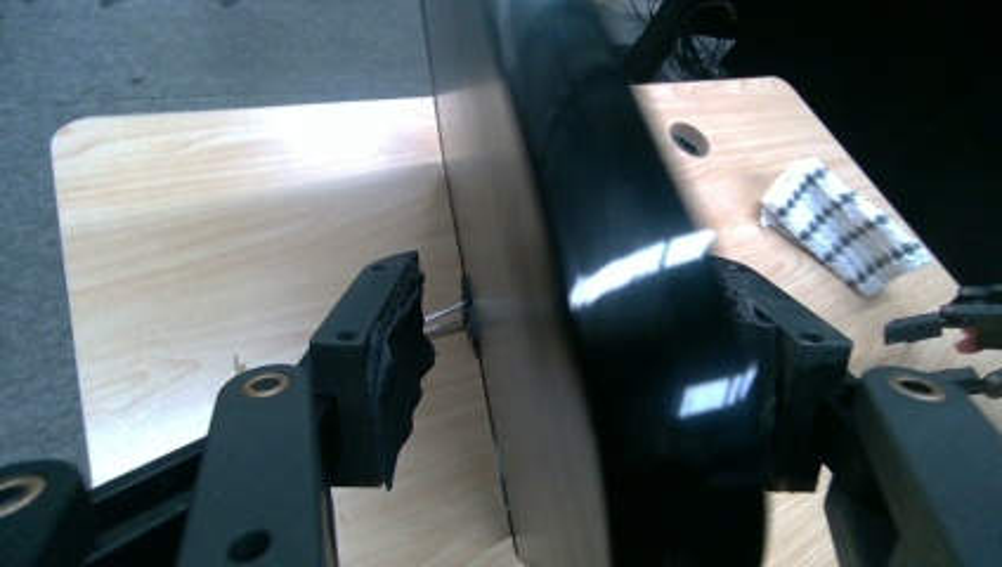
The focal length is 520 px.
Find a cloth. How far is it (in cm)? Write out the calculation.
Position in the image: (842, 225)
Edge pixels: (776, 182), (899, 273)
Apparent size = √((899 − 776)² + (273 − 182)²) = 153 px
Actual size ≈ 14.2 cm
Depth = focal length × actual size ÷ apparent size = 520 × 14.2 ÷ 153 = 48.3 cm
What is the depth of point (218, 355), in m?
0.296
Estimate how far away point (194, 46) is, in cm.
120.7
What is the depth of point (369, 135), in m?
0.416
